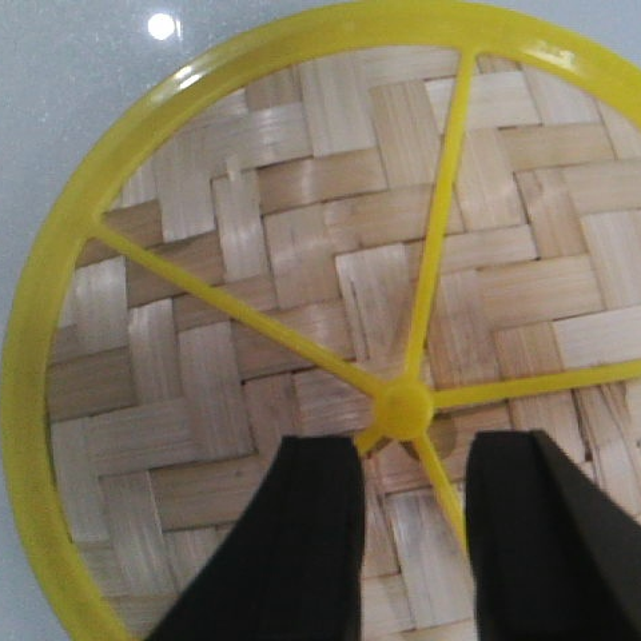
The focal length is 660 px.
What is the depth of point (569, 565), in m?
0.08
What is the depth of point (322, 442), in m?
0.11
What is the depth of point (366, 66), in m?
0.18
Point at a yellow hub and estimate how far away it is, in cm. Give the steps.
Location: (403, 407)
Opposite edges: (403, 379), (403, 440)
Apparent size = 440 - 379 = 61 px
Physical size ~ 1.4 cm
Depth = focal length * physical size / apparent size = 660 * 1.4 / 61 = 15.1 cm
